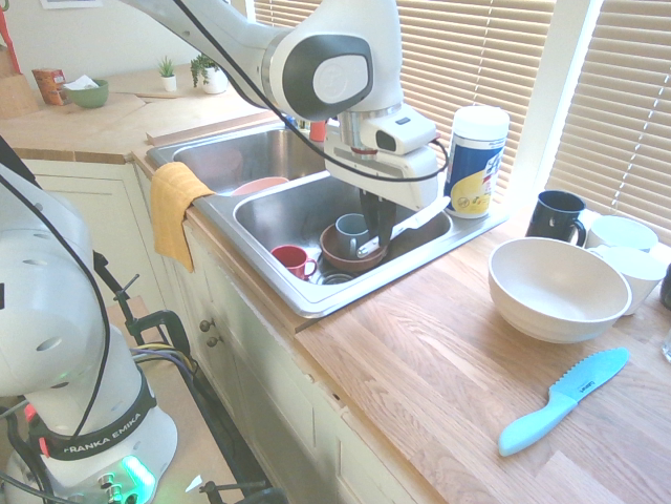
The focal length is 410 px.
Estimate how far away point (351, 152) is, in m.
0.586
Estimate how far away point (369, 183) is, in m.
0.580
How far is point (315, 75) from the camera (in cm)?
41.1
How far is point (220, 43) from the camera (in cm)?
46.3
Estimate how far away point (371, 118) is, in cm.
49.7
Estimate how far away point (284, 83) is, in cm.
41.7
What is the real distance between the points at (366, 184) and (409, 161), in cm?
10.9
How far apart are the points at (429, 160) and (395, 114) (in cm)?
6.9
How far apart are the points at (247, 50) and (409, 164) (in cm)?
22.4
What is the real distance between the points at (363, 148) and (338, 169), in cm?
9.5
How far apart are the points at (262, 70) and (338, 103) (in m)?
0.090
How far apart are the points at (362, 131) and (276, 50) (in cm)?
13.8
